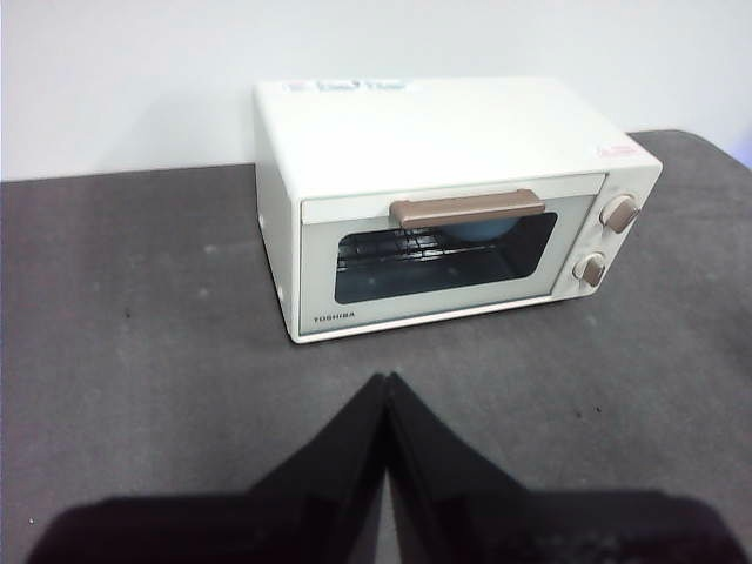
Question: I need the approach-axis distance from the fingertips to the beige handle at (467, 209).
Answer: 32.0 cm more.

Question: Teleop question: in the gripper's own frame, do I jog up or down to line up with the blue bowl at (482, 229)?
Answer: You'd move down.

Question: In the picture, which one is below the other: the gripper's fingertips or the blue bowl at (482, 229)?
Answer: In the picture, the gripper's fingertips are below the blue bowl at (482, 229).

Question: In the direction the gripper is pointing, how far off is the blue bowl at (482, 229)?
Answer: Around 39.7 cm forward.

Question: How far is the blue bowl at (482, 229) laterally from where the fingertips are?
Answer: From here, 9.6 cm right.

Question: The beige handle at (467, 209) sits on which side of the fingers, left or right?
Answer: Looks like right.

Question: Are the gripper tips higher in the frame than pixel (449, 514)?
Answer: Yes.

